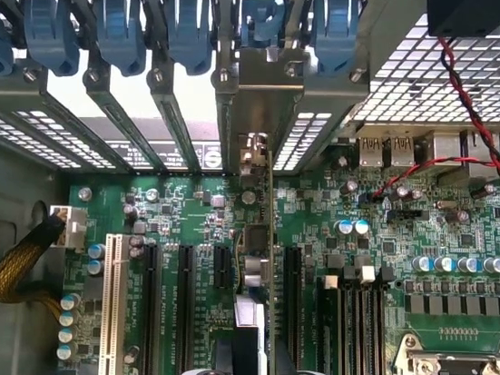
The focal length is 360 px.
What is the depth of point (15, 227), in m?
0.180
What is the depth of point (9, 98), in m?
0.115
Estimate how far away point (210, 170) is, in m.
0.213
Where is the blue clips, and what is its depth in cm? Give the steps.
Pixel: (122, 33)
Opposite edges: (97, 37), (141, 31)
Apparent size = √((141 - 97)² + (37 - 31)²) = 44 px
Real size ≈ 1.2 cm
Depth = focal length × real size / apparent size = 360 × 1.2 / 44 = 9.8 cm
